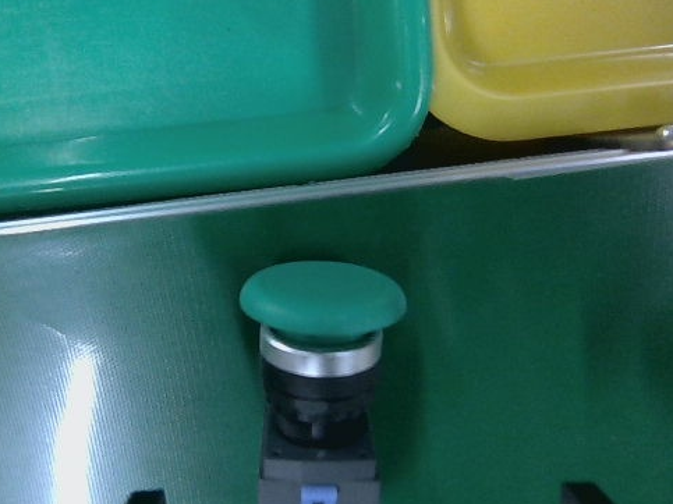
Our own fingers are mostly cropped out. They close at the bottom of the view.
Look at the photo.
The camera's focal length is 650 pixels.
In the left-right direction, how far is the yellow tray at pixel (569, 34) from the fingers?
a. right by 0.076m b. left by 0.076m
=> a.
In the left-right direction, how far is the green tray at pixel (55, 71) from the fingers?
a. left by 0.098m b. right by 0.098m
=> a.
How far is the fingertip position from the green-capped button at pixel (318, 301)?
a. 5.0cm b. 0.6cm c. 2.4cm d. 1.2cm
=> a.
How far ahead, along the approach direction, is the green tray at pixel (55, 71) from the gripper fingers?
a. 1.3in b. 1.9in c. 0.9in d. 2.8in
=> d.
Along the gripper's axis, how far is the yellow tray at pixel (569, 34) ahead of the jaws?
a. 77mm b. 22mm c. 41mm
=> a.
